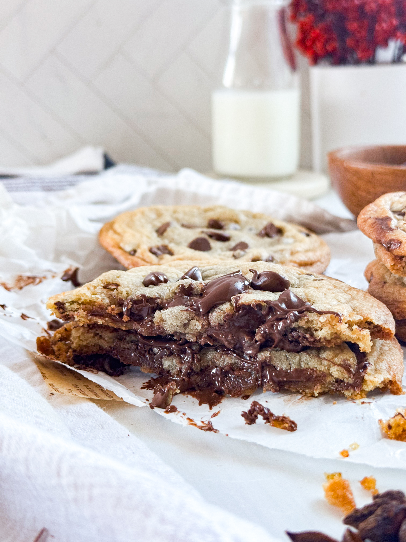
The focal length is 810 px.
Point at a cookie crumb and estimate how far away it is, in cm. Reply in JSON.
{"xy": [267, 417], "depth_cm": 24.2}
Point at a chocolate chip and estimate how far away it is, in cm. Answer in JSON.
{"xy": [269, 281], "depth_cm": 26.3}
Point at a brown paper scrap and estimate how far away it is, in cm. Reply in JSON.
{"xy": [72, 381], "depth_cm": 26.2}
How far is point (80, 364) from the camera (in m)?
0.27
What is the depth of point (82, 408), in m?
0.25
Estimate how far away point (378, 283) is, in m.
0.29
